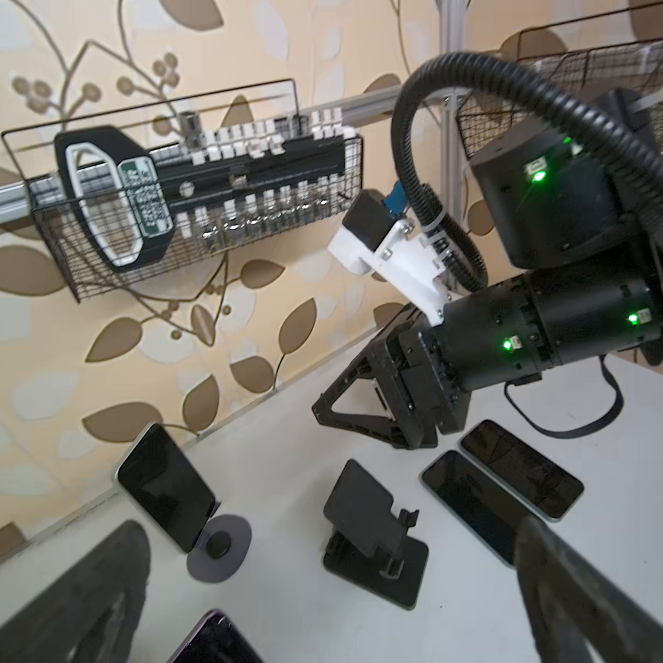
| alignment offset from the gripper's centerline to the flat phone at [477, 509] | 7 inches right; 12 inches down |
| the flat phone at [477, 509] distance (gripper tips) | 18 inches |
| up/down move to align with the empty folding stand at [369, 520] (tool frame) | 10 inches down |
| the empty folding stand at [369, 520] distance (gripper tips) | 13 inches |
